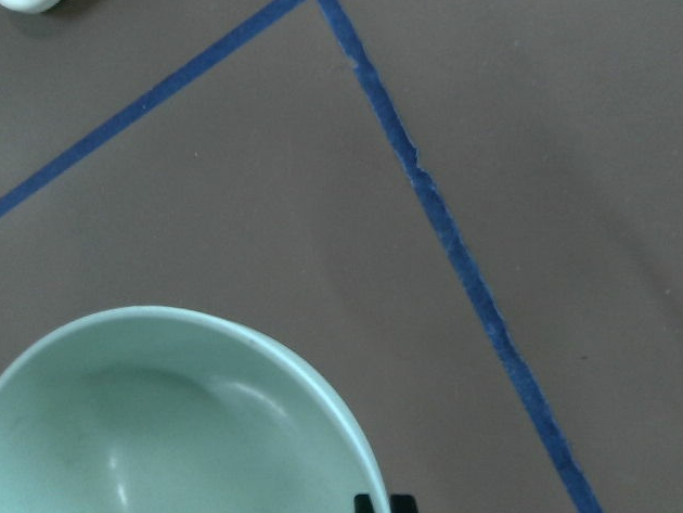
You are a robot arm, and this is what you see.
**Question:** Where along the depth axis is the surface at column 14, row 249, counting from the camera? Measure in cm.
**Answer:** 30.6 centimetres

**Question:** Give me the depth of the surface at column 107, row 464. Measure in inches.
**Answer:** 7.7 inches

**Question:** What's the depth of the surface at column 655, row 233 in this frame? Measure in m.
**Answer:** 0.205 metres

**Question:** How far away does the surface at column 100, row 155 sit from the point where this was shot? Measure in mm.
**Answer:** 284 millimetres

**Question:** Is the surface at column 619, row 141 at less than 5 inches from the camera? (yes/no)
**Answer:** no

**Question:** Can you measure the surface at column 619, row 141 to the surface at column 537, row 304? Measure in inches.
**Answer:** 3.0 inches

